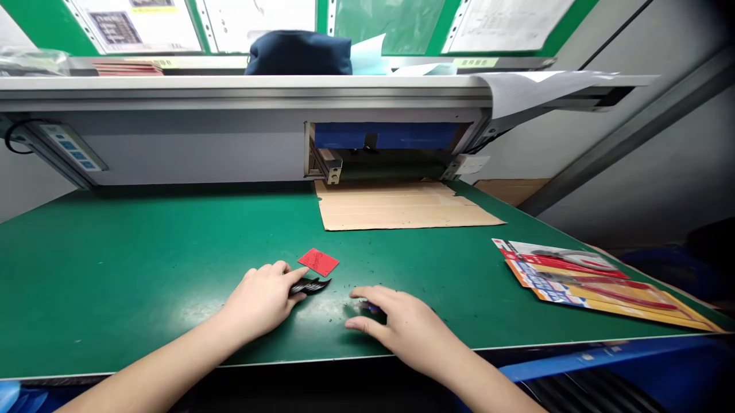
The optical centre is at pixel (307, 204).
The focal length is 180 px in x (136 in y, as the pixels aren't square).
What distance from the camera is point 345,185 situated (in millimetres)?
679

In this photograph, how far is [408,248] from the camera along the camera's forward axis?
1.386 feet

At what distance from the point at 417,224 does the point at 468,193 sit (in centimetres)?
33.5

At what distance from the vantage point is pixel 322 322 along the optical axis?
0.942 ft

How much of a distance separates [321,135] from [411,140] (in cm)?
32.1

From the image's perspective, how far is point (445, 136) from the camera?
2.053ft

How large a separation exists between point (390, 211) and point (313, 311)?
0.39 metres

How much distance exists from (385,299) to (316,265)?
16.4 cm

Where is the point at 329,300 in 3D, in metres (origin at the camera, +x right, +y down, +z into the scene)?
(0.038, 0.222, 0.316)

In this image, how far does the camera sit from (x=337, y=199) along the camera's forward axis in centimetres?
59.8

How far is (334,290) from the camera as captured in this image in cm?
33.0

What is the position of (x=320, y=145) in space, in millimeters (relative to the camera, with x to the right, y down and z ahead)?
(45, -281, 650)

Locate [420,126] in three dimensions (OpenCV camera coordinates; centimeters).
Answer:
(37.1, -34.3, 59.6)

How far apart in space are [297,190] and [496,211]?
2.064 ft

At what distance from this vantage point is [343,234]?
1.504 feet

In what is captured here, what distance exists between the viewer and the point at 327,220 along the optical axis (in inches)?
19.72

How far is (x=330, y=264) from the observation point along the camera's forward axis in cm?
38.0
